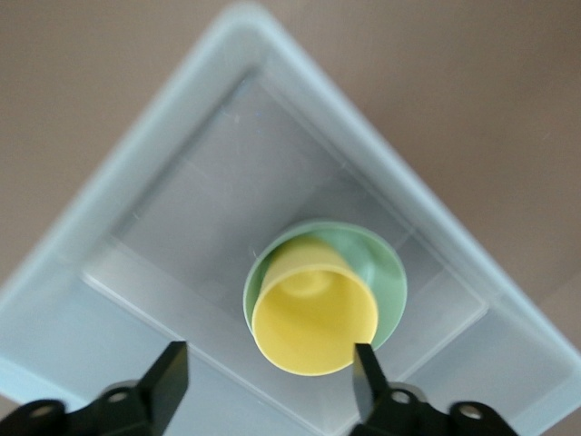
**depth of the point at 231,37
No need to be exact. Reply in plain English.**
Along the camera's viewing axis, the point at 231,37 is 18 cm out.

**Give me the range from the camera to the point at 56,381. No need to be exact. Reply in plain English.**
Seen from the camera, the point at 56,381 lies at a depth of 24 cm.

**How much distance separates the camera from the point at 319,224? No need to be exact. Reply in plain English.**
The estimated depth of the point at 319,224 from the camera is 27 cm.

